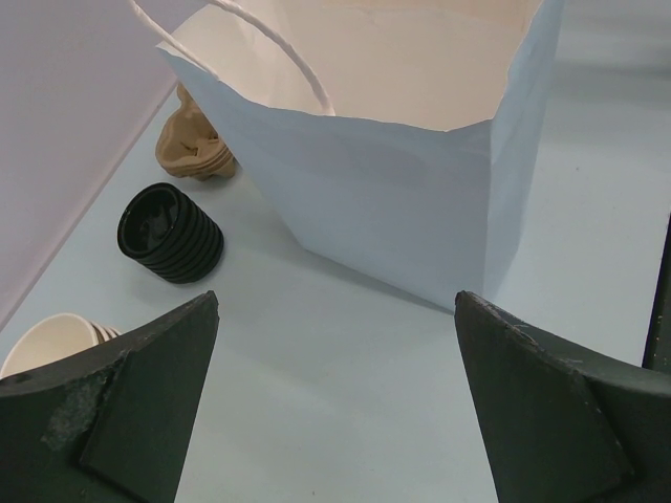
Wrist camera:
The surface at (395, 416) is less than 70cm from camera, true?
Yes
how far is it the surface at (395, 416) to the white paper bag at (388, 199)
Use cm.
About 22.0cm
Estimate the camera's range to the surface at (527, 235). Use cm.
About 40.9cm
